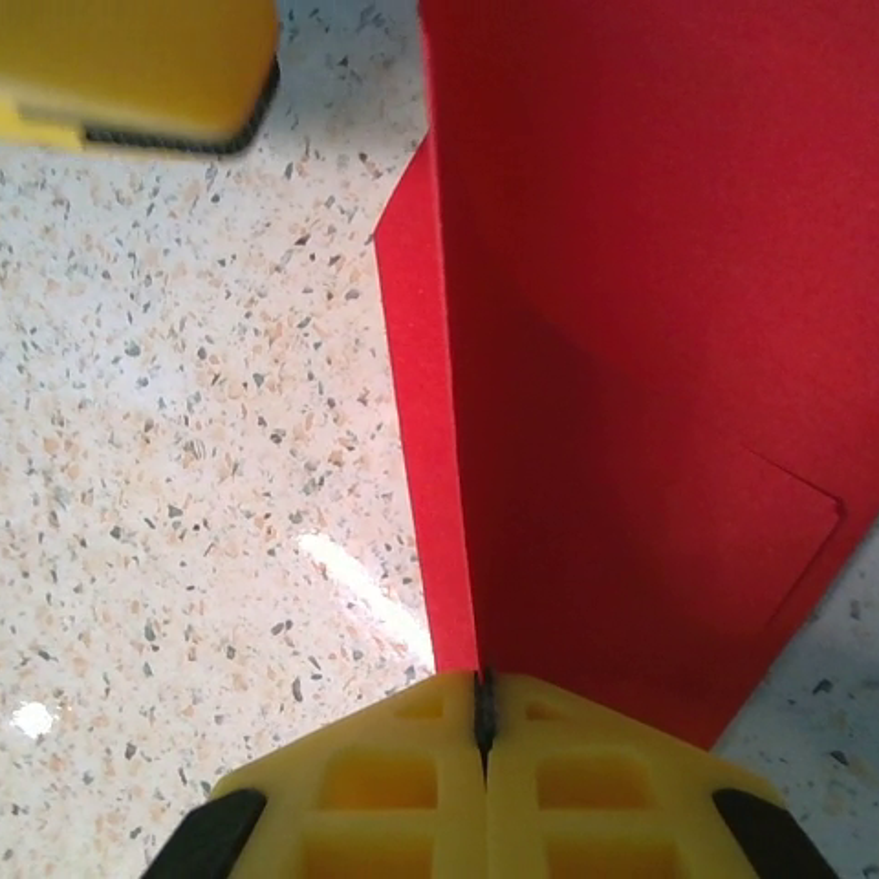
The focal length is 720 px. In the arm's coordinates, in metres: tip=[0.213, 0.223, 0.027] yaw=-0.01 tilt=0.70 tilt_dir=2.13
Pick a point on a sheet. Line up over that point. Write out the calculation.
Sheet: at (678, 367)
Spot straight below the gripper: (533, 687)
Offset right in the image ≈ 0.024 m
Offset up in the image ≈ 0.046 m
Image right, in the arm's axes = (cos(yaw), sin(yaw)) = (cos(-0.01), sin(-0.01)) = (1.000, -0.010)
Image up, in the arm's axes = (-sin(yaw), cos(yaw)) = (0.010, 1.000)
Move = offset right × image right + offset up × image up = 0.024 × (1.000, -0.010) + 0.046 × (0.010, 1.000) = (0.024, 0.046) m
New position = tip + move = (0.213, 0.223) + (0.024, 0.046) = (0.237, 0.269) m
Length of the move = √(0.024² + 0.046²) = 0.052 m
Lined up already (within 0.02 m)? 0.052 ≥ 0.02, so no
